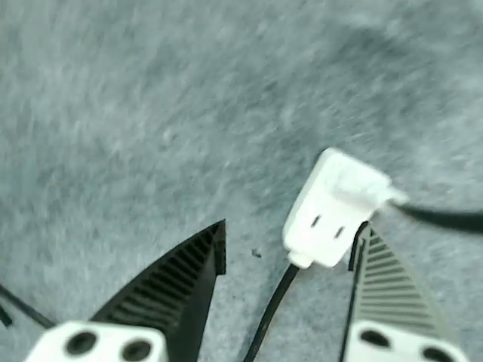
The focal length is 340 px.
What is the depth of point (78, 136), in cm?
17.0
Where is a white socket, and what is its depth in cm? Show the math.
Location: (335, 212)
Edge pixels: (317, 262), (369, 165)
Apparent span = sqrt((369 - 317)^2 + (262 - 165)^2) = 110 px
True span: about 4.9 cm
Distance = focal length * true span / apparent span = 340 * 4.9 / 110 = 15.1 cm
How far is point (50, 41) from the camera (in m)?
0.159
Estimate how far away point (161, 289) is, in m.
0.094
